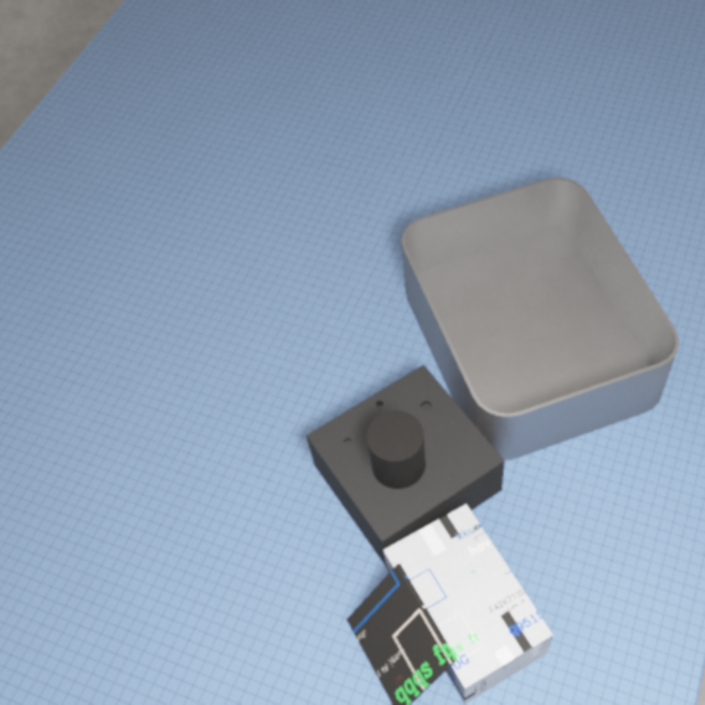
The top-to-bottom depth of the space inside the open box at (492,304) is 81 mm.
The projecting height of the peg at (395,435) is 53 mm.
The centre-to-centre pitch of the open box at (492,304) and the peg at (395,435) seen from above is 214 mm.
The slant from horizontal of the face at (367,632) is 47 degrees.
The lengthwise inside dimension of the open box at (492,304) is 237 mm.
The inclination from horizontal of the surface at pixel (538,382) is 0 degrees.
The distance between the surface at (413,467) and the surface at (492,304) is 259 mm.
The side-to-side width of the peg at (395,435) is 47 mm.
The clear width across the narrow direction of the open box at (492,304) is 192 mm.
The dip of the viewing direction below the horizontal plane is 56 degrees.
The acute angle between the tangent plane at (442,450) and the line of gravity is 90 degrees.
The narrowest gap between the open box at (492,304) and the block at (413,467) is 6 mm.
